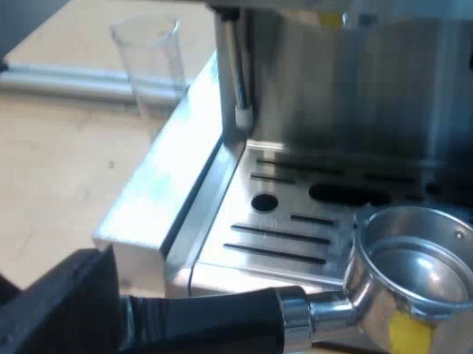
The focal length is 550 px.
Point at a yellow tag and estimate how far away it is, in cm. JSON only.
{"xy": [411, 335], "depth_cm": 20.9}
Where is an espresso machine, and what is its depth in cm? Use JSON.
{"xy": [385, 72], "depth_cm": 35.5}
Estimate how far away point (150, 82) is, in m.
0.46
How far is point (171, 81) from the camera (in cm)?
46.9
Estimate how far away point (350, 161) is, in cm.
40.2
